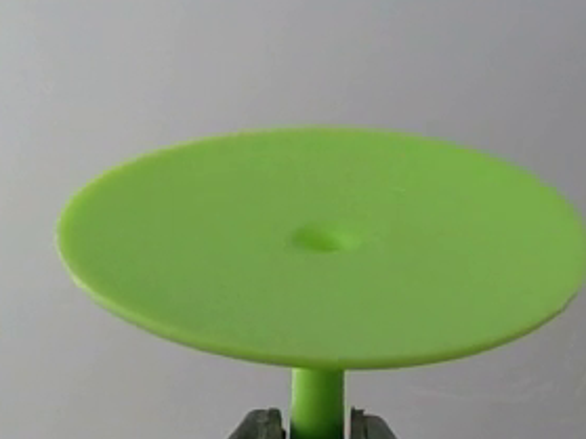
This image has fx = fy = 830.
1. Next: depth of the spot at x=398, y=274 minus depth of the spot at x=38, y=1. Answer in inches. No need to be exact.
-25 inches
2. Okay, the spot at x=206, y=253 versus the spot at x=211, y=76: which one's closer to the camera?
The spot at x=206, y=253
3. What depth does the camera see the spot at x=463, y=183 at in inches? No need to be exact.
5 inches
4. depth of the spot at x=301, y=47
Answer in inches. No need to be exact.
28 inches
